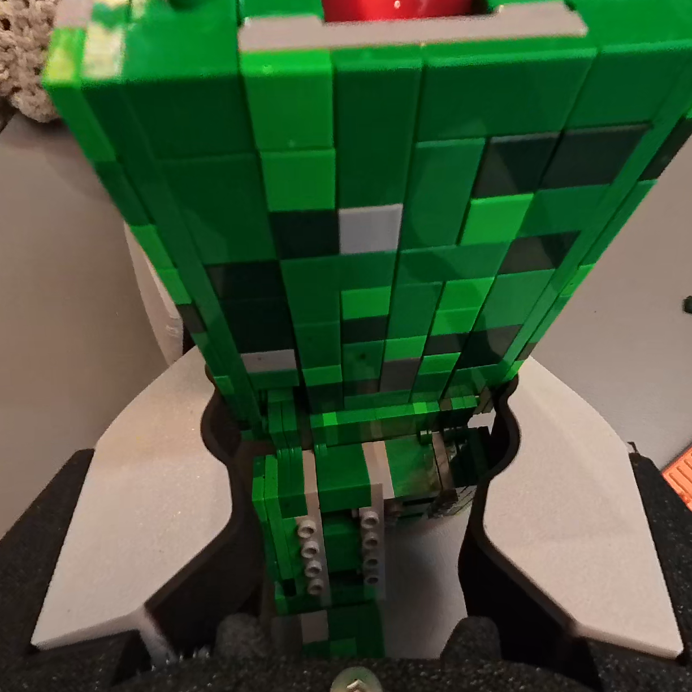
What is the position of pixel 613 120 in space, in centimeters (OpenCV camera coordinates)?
(2.9, -2.4, 5.1)

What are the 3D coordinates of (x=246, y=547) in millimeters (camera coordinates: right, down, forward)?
(-16, 34, 74)

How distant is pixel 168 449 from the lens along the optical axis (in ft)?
0.286

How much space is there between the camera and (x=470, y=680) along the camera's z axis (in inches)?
1.86

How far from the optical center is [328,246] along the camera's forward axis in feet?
0.202

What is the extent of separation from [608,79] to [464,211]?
0.019 metres

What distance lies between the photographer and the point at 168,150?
4.8 cm

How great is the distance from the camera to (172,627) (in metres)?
0.061

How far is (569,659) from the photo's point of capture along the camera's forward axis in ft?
0.187

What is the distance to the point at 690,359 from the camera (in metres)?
0.193

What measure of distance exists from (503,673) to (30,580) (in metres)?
0.064

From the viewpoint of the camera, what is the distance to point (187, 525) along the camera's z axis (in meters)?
0.071

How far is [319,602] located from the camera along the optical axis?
122 millimetres

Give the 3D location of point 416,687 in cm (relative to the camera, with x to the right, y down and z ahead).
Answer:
(0.8, 3.8, 4.7)
